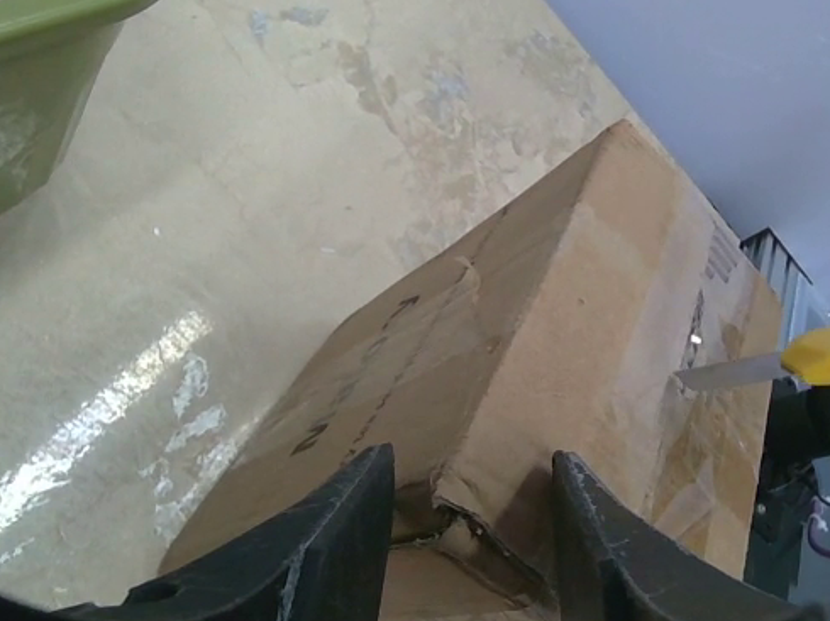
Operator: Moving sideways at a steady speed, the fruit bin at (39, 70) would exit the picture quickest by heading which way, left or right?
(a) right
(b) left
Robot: b
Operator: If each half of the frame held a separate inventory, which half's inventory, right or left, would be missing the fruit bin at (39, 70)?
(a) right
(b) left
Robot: a
